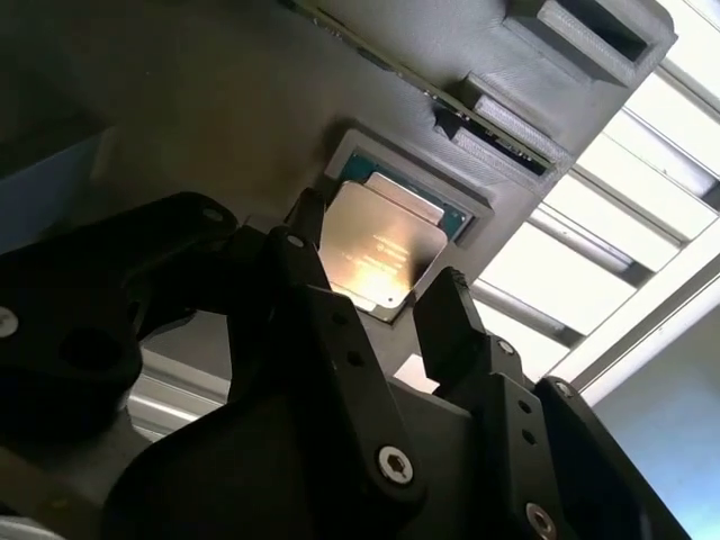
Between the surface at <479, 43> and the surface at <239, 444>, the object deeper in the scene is the surface at <479, 43>.
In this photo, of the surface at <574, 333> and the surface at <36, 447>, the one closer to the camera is the surface at <36, 447>.
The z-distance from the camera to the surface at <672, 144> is 16cm.
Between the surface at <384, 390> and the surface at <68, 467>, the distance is 5cm.
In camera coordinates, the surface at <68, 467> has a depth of 6cm.
